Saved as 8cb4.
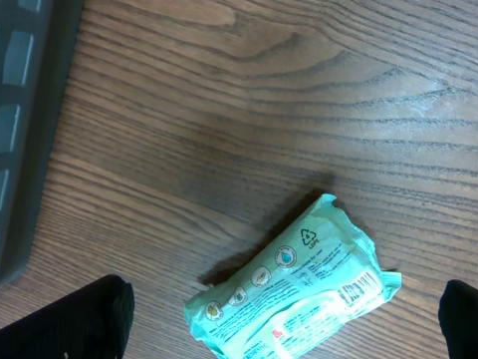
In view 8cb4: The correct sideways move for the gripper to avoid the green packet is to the left.
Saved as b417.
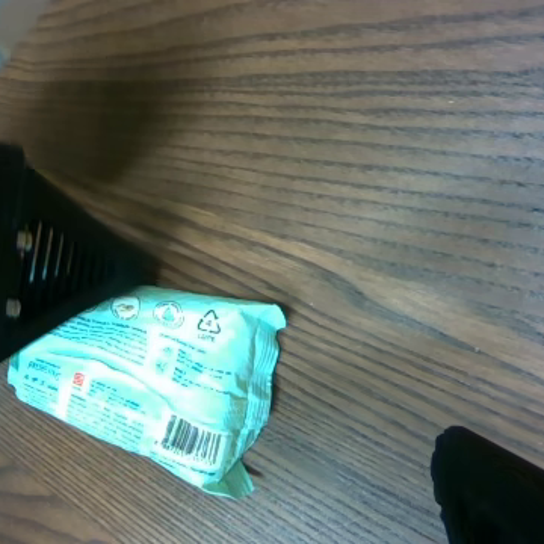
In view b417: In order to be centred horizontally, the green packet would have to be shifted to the right.
